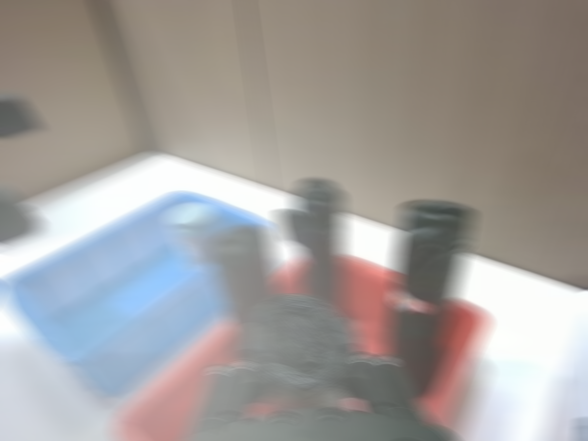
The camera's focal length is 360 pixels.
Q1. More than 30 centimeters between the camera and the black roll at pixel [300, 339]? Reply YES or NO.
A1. NO

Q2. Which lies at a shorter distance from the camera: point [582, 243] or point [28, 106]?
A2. point [582, 243]

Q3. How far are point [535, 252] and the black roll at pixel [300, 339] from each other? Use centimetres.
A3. approx. 38.6 centimeters

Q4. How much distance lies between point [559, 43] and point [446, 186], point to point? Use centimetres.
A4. approx. 17.7 centimeters

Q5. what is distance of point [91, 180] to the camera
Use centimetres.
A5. approx. 75.2 centimeters

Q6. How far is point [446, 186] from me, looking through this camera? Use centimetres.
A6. approx. 44.4 centimeters

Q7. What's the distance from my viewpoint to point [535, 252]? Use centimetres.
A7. approx. 41.2 centimeters

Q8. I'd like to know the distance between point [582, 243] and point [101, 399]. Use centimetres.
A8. approx. 50.6 centimeters

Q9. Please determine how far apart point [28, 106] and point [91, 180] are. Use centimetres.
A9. approx. 17.0 centimeters

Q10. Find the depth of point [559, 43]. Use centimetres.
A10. approx. 31.3 centimeters

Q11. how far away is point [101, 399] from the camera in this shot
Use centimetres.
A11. approx. 33.5 centimeters

